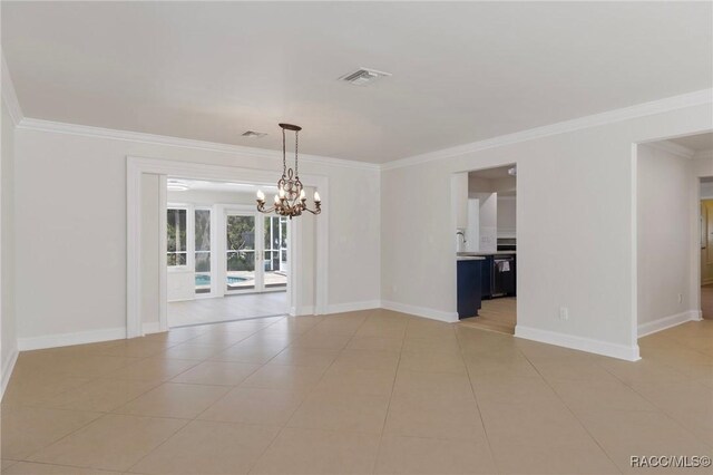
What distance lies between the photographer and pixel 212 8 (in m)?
2.38

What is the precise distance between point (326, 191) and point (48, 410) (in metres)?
4.58

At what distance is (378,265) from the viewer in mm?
7492

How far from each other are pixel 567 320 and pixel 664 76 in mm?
2586

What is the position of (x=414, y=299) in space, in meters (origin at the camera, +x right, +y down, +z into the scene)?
(0.92, 0.98, 6.84)

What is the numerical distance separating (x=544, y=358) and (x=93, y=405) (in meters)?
4.00

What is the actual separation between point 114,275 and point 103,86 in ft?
8.08

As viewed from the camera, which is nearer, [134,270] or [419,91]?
[419,91]

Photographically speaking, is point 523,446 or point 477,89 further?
point 477,89

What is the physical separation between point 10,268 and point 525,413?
4724 millimetres

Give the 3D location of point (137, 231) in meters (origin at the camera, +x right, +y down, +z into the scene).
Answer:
(-2.68, -0.07, 5.29)

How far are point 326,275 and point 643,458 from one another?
4946mm

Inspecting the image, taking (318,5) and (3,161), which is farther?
(3,161)

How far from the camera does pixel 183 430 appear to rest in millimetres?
2779

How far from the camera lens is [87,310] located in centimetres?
502

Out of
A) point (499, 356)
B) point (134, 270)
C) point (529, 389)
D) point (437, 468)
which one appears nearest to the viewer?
point (437, 468)

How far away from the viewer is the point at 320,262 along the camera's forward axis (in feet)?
22.4

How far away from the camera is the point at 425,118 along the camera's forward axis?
458 centimetres

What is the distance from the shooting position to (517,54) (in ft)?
9.75

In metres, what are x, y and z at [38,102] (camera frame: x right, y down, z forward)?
(-2.96, -1.26, 4.03)

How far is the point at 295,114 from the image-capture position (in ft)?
14.5

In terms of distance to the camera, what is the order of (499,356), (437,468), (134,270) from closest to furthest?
(437,468) → (499,356) → (134,270)

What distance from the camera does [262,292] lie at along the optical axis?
32.8 ft
